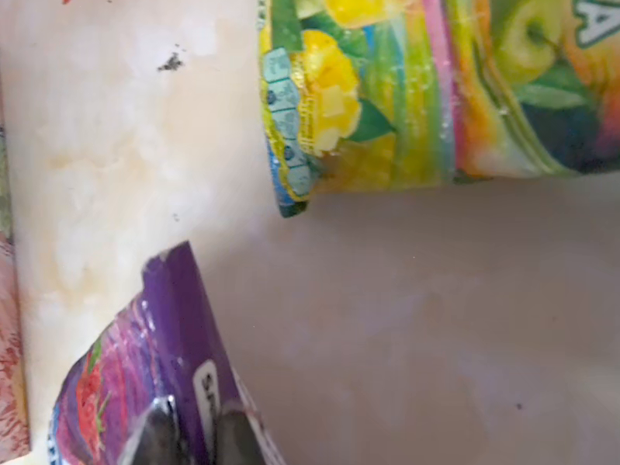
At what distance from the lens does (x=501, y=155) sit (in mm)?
118

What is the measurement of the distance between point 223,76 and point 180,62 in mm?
24

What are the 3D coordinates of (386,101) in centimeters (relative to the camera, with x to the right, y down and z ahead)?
(1.7, -2.9, 12.5)

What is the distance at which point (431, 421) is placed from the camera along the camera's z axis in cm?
16.1

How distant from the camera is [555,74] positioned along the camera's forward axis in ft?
0.371

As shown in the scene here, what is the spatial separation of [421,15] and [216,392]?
8.5 cm

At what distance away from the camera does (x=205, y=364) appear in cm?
9.8

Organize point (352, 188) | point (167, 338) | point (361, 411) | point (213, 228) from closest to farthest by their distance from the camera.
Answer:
point (167, 338), point (352, 188), point (361, 411), point (213, 228)

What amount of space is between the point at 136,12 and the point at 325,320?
0.145 metres

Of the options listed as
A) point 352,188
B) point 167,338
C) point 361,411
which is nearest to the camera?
point 167,338

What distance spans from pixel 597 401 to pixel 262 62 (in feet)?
0.365

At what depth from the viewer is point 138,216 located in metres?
0.213

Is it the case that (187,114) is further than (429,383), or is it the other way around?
(187,114)

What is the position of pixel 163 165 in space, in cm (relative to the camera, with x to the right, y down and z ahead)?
(-6.1, -2.5, 20.6)

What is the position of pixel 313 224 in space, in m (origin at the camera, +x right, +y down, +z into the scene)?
(-0.001, -0.003, 0.176)

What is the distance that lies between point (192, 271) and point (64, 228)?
16.7 centimetres

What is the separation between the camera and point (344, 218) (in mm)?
170

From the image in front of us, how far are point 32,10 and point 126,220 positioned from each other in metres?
0.134

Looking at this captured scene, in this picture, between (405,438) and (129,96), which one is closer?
(405,438)

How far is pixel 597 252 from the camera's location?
0.464 ft

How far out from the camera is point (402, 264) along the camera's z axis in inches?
6.40

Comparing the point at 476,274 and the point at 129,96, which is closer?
the point at 476,274

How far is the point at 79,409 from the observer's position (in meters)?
0.141
